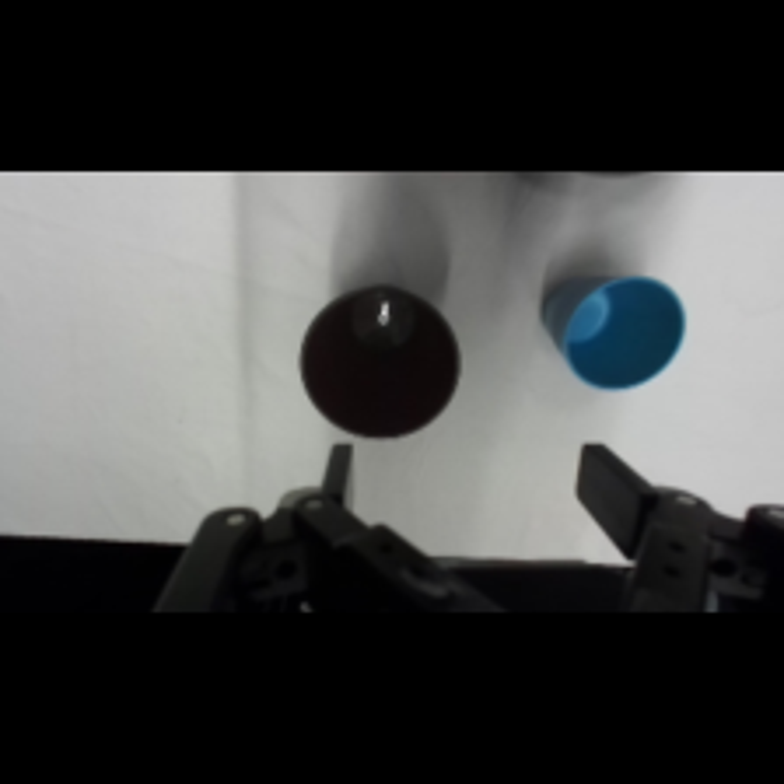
What width must the gripper clear to close on the blue cup? Reply in plain English.
Looks like 8.4cm.
How far from the camera would you say the blue cup is? Reply in plain English.
Roughly 34.8cm.
